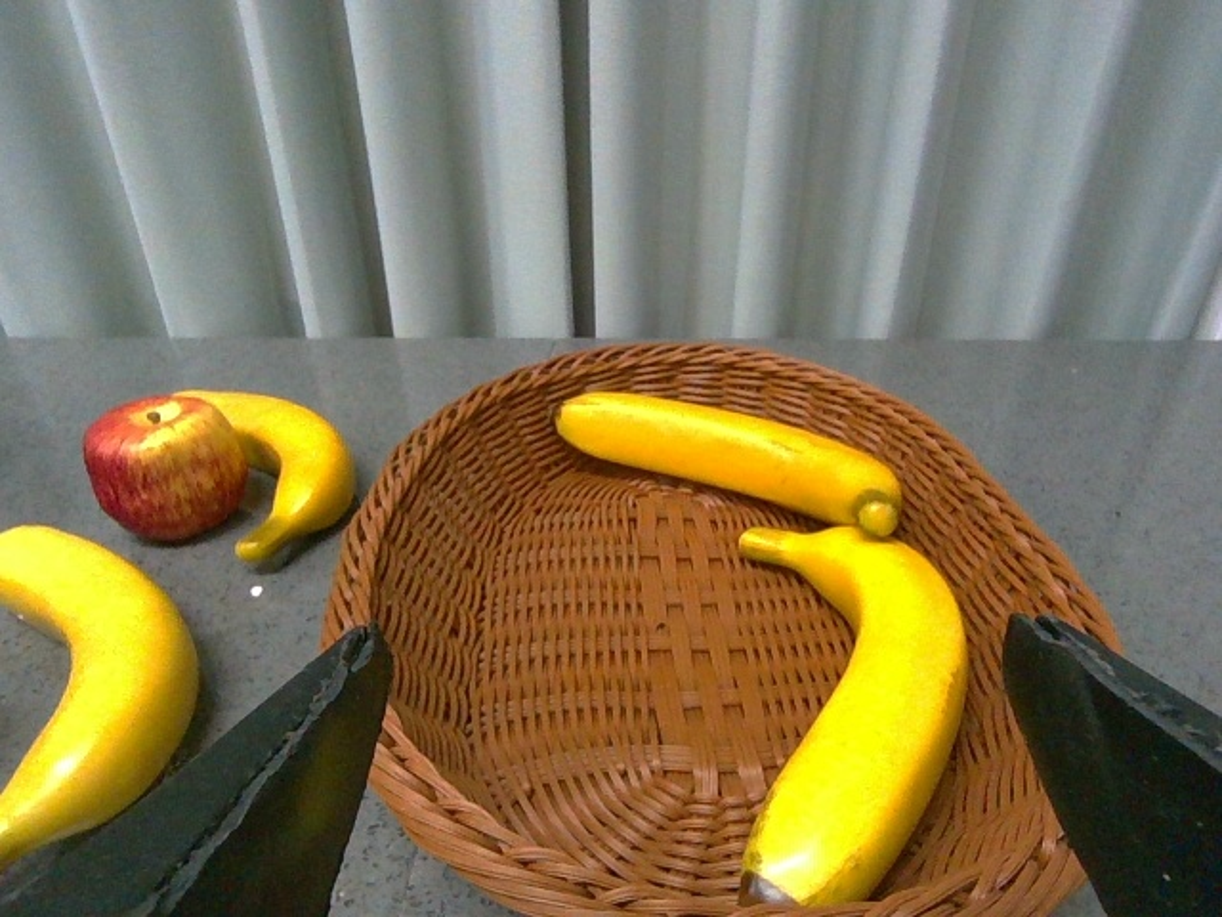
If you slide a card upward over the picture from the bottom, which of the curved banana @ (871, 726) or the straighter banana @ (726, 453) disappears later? The straighter banana.
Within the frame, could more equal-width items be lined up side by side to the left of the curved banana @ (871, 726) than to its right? Yes.
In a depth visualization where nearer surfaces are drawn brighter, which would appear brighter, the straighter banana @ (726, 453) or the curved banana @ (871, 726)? The curved banana.
